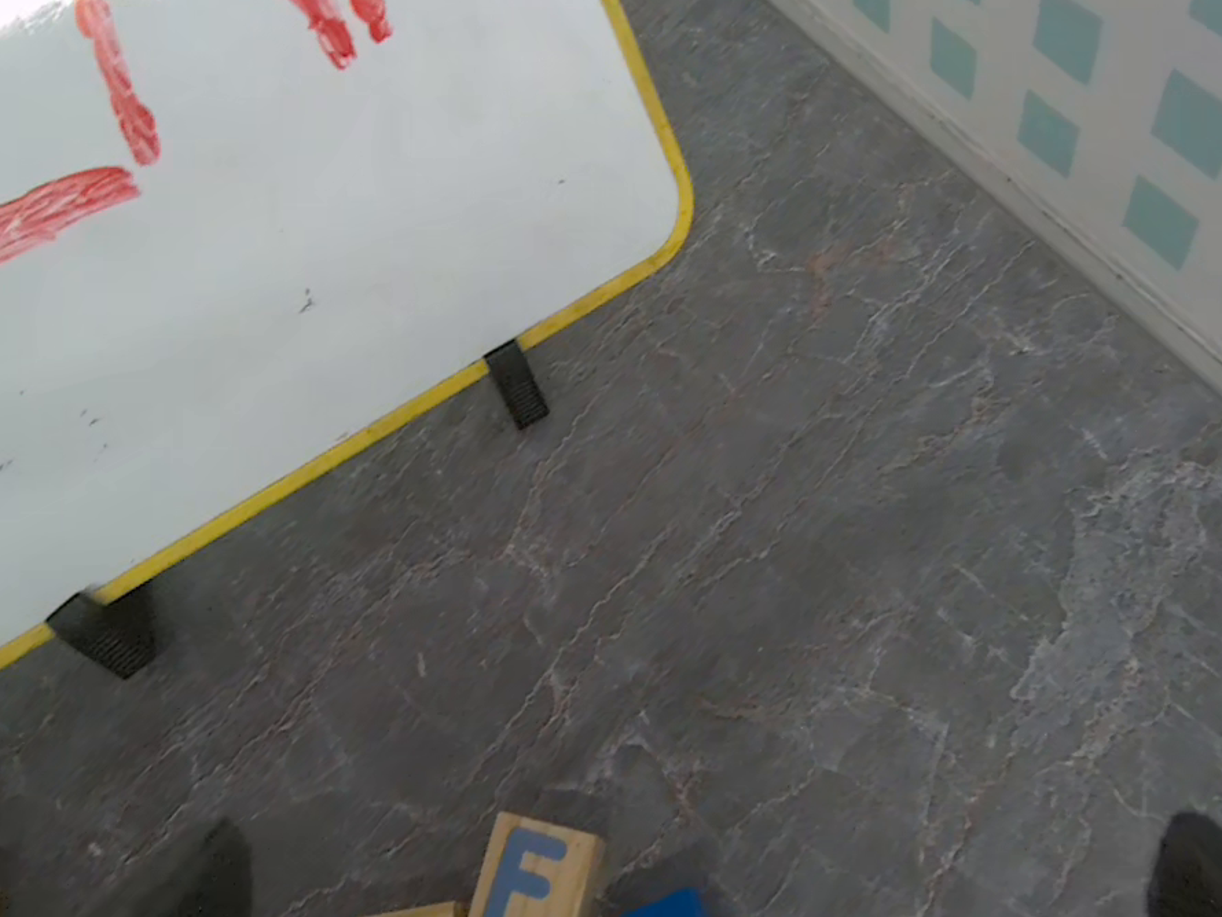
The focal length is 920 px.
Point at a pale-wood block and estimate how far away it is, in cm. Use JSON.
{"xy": [545, 864], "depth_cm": 25.5}
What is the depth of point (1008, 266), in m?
0.358
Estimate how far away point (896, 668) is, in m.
0.284
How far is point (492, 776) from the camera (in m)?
0.282
